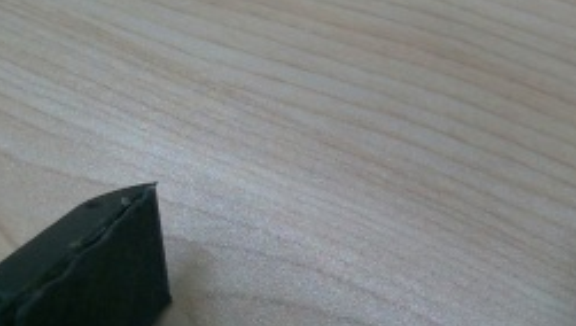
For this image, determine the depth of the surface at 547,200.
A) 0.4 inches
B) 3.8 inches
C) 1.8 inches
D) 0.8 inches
B
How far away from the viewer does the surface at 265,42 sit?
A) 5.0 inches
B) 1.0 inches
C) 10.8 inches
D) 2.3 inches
A
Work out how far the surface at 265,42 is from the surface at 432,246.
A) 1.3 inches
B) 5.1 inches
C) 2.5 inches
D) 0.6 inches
C
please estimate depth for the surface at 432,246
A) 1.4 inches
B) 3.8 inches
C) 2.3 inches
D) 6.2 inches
B
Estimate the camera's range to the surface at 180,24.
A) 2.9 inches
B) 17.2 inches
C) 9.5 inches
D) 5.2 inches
D
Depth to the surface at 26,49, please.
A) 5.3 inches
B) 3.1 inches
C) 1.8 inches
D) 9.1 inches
A
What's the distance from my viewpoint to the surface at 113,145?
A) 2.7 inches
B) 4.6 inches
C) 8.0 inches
B
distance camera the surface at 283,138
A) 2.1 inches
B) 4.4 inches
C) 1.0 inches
B
